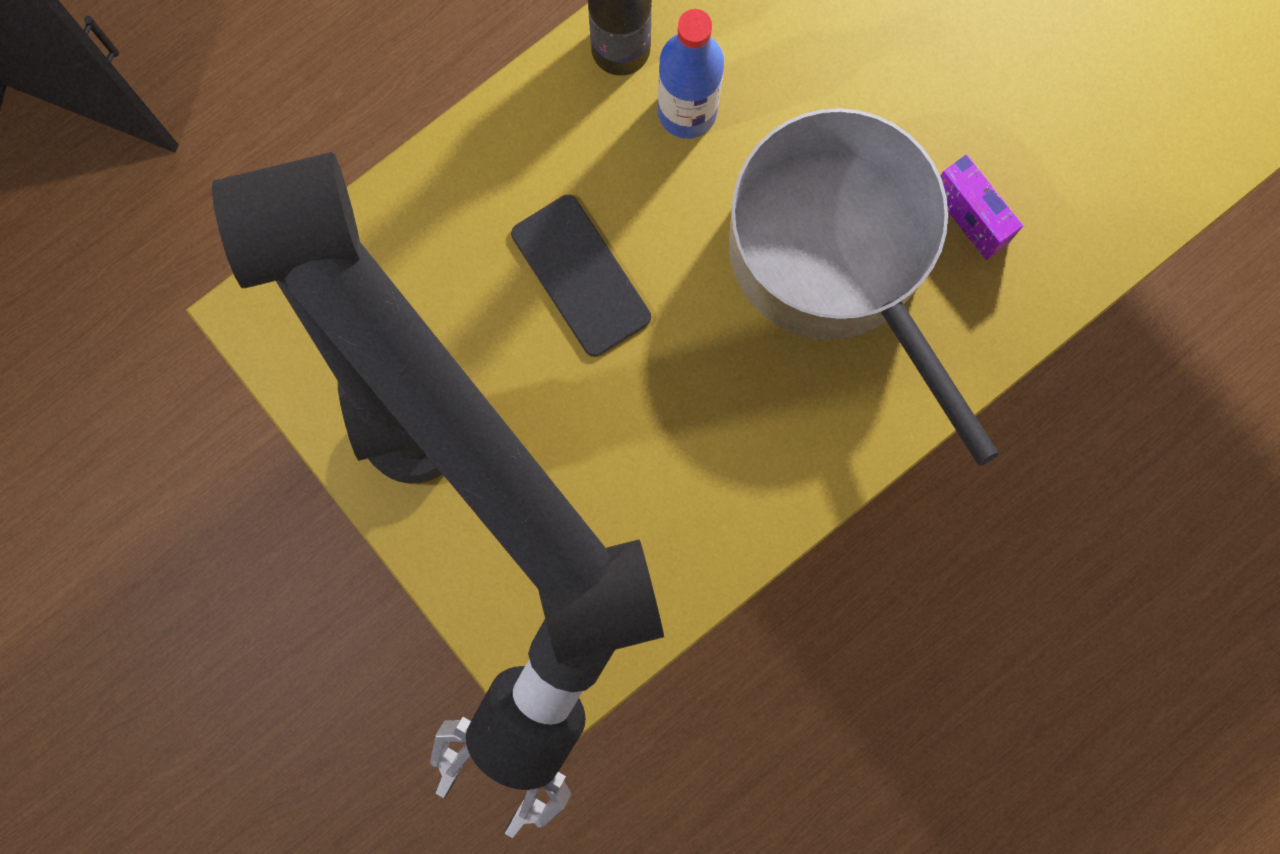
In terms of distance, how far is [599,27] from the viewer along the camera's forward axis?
5.573 ft

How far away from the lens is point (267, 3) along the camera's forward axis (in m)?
2.77

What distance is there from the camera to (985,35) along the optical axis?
5.964 ft

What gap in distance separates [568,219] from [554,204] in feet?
0.07

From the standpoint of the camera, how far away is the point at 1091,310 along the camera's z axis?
1777 millimetres

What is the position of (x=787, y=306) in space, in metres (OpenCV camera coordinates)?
(0.136, -0.111, 1.668)

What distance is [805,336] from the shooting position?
5.807ft

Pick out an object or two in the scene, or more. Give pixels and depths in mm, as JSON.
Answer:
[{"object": "phone", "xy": [581, 275], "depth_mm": 1772}, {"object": "bottle", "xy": [690, 77], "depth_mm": 1645}]

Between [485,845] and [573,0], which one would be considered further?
[573,0]

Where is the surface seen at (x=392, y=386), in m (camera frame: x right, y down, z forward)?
(-0.168, -0.027, 1.225)

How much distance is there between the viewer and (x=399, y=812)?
2.60 meters

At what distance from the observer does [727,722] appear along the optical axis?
2.61 meters

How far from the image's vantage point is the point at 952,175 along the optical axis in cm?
172.5

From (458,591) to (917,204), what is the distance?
58.5cm

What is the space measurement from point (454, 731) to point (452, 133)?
65.2cm

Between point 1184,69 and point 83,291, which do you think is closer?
point 1184,69

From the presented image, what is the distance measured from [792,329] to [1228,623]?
3.916 feet
